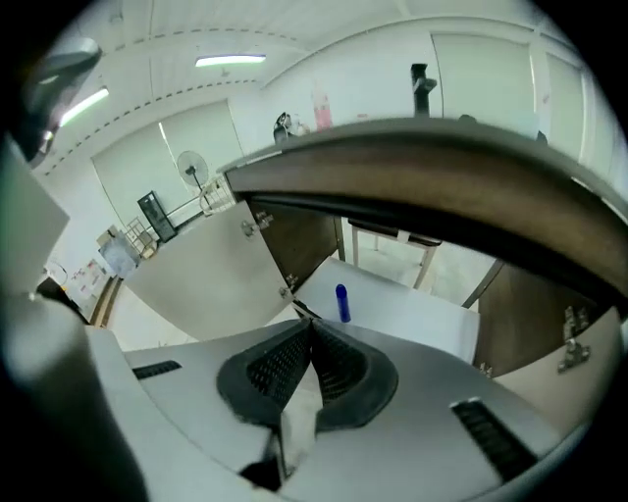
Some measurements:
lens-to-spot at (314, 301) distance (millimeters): 595
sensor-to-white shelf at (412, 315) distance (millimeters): 453
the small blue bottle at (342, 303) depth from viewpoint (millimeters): 432
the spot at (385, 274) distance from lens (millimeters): 908
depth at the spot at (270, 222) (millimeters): 439
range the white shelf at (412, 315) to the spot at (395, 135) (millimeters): 576
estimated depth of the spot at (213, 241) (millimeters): 317
